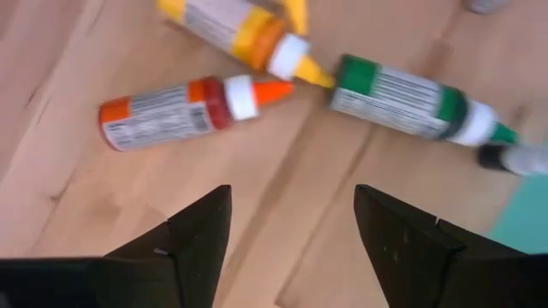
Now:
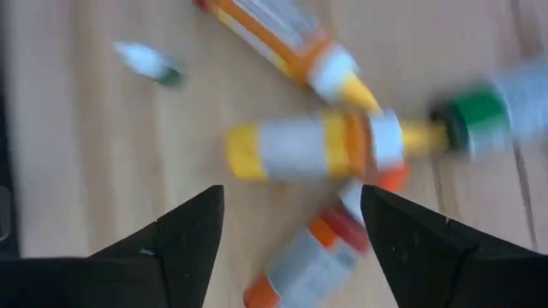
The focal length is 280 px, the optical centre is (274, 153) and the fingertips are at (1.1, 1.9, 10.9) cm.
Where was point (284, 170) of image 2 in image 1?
[199, 23]
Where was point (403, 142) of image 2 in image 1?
[298, 65]
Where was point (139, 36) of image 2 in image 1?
out of view
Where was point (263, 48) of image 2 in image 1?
out of view
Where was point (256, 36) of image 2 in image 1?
out of view
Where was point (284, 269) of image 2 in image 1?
[147, 99]
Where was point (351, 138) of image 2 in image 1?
[264, 30]
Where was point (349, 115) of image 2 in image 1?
[277, 18]
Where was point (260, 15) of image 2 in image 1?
out of view
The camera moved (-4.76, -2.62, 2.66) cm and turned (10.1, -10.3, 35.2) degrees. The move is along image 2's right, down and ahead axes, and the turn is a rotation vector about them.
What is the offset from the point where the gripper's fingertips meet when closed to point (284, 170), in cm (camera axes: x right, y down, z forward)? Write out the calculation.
Same point in image 1: (199, 23)
Lens distortion: small
With the camera's turn undone = (199, 23) rotated by (-10.1, 10.3, -35.2) degrees = (210, 126)
Disparity in x = 210 - 284 = -74 px
Pixels from centre = 210 - 274 = -64 px
Depth = (focal length * move right - pixels from centre * move ahead) / disparity = (280 * (-4.76) - (-64) * 2.66) / (-74) = (-1332.8 - (-170.24)) / (-74) = -1162.56 / (-74) = 15.7 cm
Right of the camera = (x - centre x) * depth / focal length = (284 - 274) * 15.7 / 280 = 0.6 cm
Down from the camera = (y - centre y) * depth / focal length = (170 - 153) * 15.7 / 280 = 1.0 cm
Offset = (right, down, depth) - fingertips = (0.6, 1.0, 15.7) - (1.1, 1.9, 10.9) = (-0.5, -0.9, 4.8) cm
Between the fingers? no
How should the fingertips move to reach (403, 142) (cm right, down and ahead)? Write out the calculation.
Same point in image 1: (298, 65)
Lens distortion: small
With the camera's turn undone = (298, 65) rotated by (-10.1, 10.3, -35.2) degrees = (305, 101)
Disparity in x = 305 - 403 = -98 px
Pixels from centre = 305 - 274 = 31 px
Depth = (focal length * move right - pixels from centre * move ahead) / disparity = (280 * (-4.76) - 31 * 2.66) / (-98) = (-1332.8 - 82.46) / (-98) = -1415.26 / (-98) = 14.4 cm
Right of the camera = (x - centre x) * depth / focal length = (403 - 274) * 14.4 / 280 = 6.6 cm
Down from the camera = (y - centre y) * depth / focal length = (142 - 153) * 14.4 / 280 = -0.6 cm
Offset = (right, down, depth) - fingertips = (6.6, -0.6, 14.4) - (1.1, 1.9, 10.9) = (5.5, -2.5, 3.5) cm
Between the fingers? no
